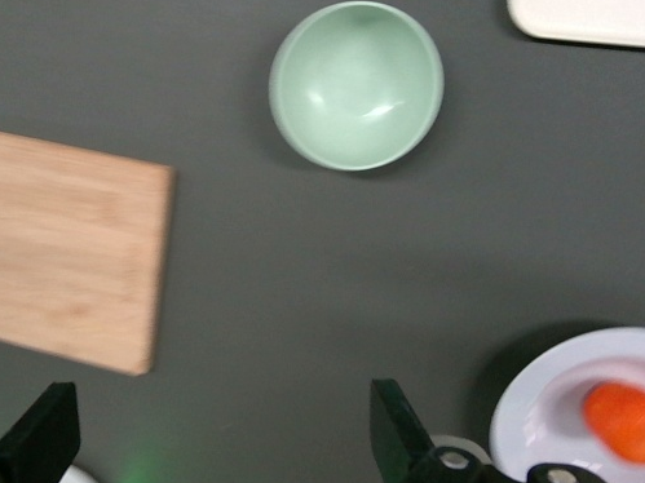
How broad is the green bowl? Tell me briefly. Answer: For the green bowl, the width is 14.2 cm.
